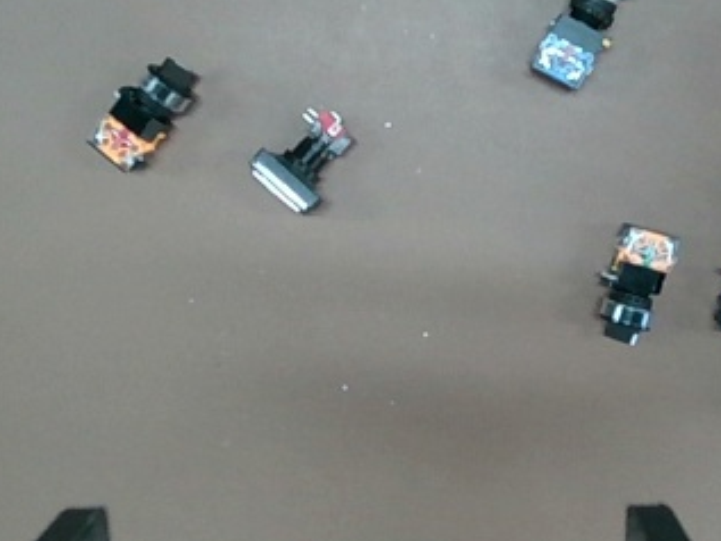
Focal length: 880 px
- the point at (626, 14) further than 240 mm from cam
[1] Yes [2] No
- [1] Yes
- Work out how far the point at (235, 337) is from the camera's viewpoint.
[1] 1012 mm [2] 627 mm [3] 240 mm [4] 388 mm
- [2] 627 mm
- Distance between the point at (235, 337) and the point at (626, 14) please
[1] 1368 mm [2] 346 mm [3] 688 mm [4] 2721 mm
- [2] 346 mm
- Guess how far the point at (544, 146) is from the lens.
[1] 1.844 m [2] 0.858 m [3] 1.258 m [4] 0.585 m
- [4] 0.585 m
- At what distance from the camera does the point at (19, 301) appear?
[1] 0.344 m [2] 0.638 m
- [2] 0.638 m
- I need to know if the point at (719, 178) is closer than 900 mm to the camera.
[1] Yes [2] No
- [1] Yes
